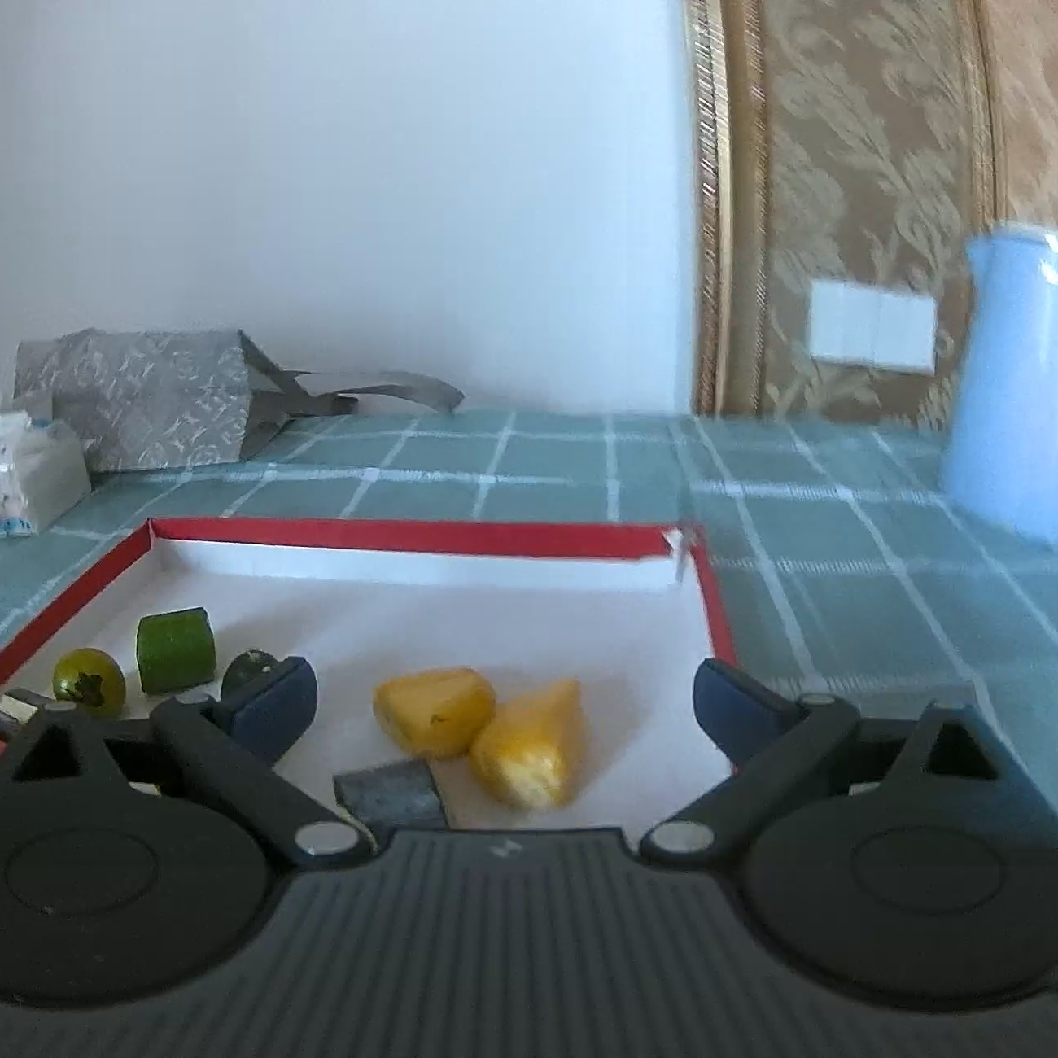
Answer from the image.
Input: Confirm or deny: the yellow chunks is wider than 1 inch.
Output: Yep.
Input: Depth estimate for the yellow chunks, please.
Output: Roughly 8.1 inches from the viewpoint.
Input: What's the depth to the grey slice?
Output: Somewhere near 6.4 inches.
